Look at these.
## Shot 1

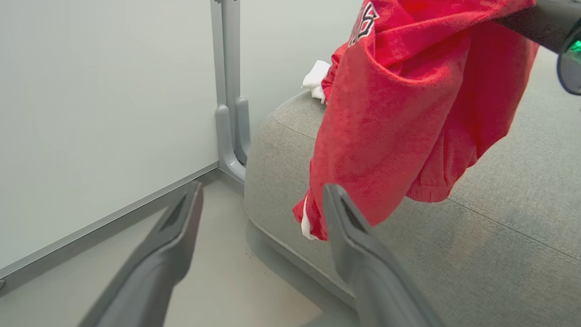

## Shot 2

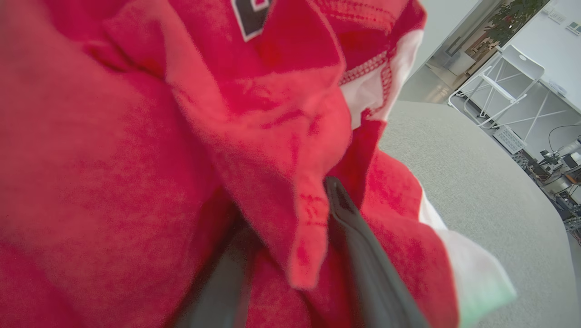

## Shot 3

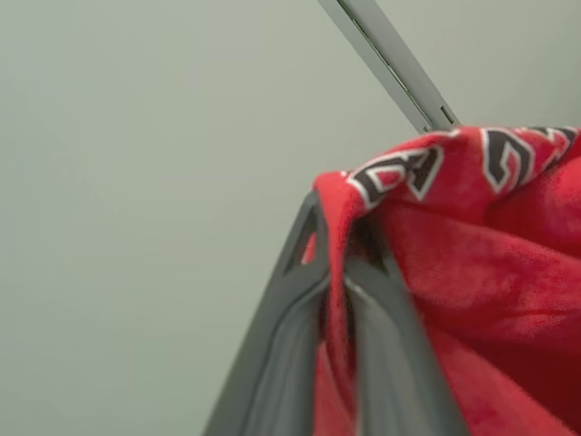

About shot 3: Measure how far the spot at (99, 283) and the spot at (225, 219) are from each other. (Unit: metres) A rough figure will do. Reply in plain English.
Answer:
approx 0.14 m
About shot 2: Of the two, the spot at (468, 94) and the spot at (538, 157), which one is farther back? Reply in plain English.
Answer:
Farther: the spot at (468, 94)
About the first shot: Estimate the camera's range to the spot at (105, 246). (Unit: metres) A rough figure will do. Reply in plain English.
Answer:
The spot at (105, 246) sits about 0.57 m away.
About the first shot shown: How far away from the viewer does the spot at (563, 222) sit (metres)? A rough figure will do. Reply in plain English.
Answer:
Close to 0.33 m.
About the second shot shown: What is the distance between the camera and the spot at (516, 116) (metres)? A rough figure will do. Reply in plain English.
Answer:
The depth is 2.28 m.
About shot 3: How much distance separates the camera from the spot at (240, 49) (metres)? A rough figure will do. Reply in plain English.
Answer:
That's 0.54 m.
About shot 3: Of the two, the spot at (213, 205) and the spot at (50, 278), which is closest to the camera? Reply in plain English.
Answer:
That's the spot at (50, 278).
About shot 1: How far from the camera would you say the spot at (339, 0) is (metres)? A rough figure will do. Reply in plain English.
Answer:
It's roughly 0.91 m from the lens.
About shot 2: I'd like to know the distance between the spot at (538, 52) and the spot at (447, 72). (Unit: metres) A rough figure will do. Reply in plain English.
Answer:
Best guess: 1.73 m.
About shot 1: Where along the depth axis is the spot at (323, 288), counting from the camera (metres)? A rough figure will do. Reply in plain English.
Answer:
About 0.58 m.
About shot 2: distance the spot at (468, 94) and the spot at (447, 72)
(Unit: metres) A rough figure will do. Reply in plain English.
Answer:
I'd say 1.29 m.
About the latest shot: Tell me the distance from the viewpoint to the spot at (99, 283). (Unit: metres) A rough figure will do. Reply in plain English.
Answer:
The camera is 0.48 m from the spot at (99, 283).
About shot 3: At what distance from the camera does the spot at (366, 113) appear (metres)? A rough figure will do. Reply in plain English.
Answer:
Estimated at 0.66 m.
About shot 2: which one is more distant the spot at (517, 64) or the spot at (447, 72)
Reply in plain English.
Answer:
It would be the spot at (447, 72).
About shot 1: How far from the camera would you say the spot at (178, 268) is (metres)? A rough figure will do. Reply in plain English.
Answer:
Roughly 0.08 m.
